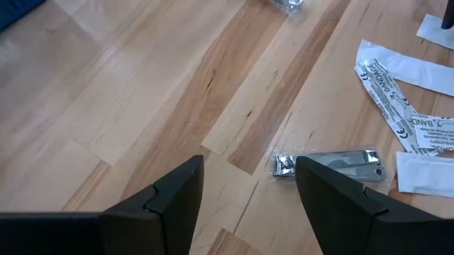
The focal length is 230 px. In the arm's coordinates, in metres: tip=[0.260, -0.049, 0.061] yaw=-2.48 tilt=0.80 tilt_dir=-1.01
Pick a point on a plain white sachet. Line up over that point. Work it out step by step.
Plain white sachet: pixel (424, 171)
Where the gripper would land: (235, 191)
Gap right in the picture ~ 0.133 m
Gap up in the picture ~ 0.013 m
Picture right, in the arm's axes = (cos(yaw), sin(yaw)) = (cos(-2.48), sin(-2.48)) = (-0.789, -0.614)
Picture up, in the arm's axes = (-sin(yaw), cos(yaw)) = (0.614, -0.789)
Move = gap right * picture right + gap up * picture up = 0.133 * (-0.789, -0.614) + 0.013 * (0.614, -0.789) = (-0.097, -0.092) m
New position = tip + move = (0.260, -0.049) + (-0.097, -0.092) = (0.163, -0.141) m
Length of the move = sqrt((-0.097)**2 + (-0.092)**2) = 0.134 m
Already lined up (within 0.02 m)? 0.134 >= 0.02, so no
